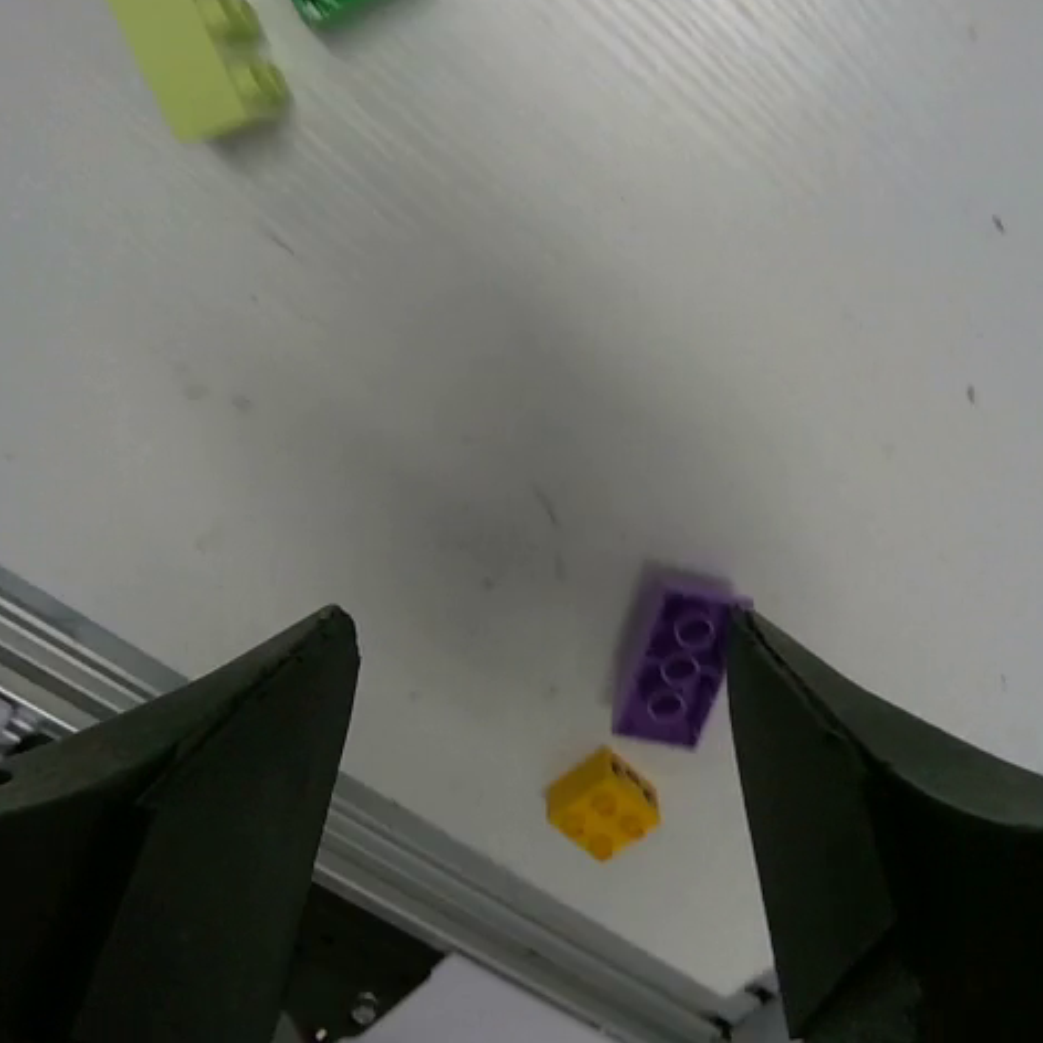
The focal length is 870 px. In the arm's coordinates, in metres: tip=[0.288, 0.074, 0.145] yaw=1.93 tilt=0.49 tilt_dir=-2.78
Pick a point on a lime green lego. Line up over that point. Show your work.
Lime green lego: pixel (191, 38)
Spot straight below the gripper: (560, 413)
Offset right in the picture ≈ -0.086 m
Offset up in the picture ≈ 0.101 m
Picture right, in the arm's axes = (cos(yaw), sin(yaw)) = (cos(1.93), sin(1.93)) = (-0.352, 0.936)
Picture up, in the arm's axes = (-sin(yaw), cos(yaw)) = (-0.936, -0.352)
Move = offset right × picture right + offset up × picture up = -0.086 × (-0.352, 0.936) + 0.101 × (-0.936, -0.352) = (-0.064, -0.116) m
New position = tip + move = (0.288, 0.074) + (-0.064, -0.116) = (0.224, -0.042) m
Length of the move = √((-0.064)² + (-0.116)²) = 0.132 m
Lined up before the move (within 0.02 m)? 0.132 ≥ 0.02, so no
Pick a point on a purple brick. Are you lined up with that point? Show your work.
Purple brick: pixel (677, 657)
Spot straight below the gripper: (560, 413)
Offset right in the picture ≈ 0.039 m
Offset up in the picture ≈ -0.080 m
Picture right, in the arm's axes = (cos(yaw), sin(yaw)) = (cos(1.93), sin(1.93)) = (-0.352, 0.936)
Picture up, in the arm's axes = (-sin(yaw), cos(yaw)) = (-0.936, -0.352)
Move = offset right × picture right + offset up × picture up = 0.039 × (-0.352, 0.936) + (-0.080) × (-0.936, -0.352) = (0.061, 0.065) m
New position = tip + move = (0.288, 0.074) + (0.061, 0.065) = (0.349, 0.139) m
Length of the move = √(0.061² + 0.065²) = 0.089 m
Lined up (within 0.02 m)? 0.089 ≥ 0.02, so no
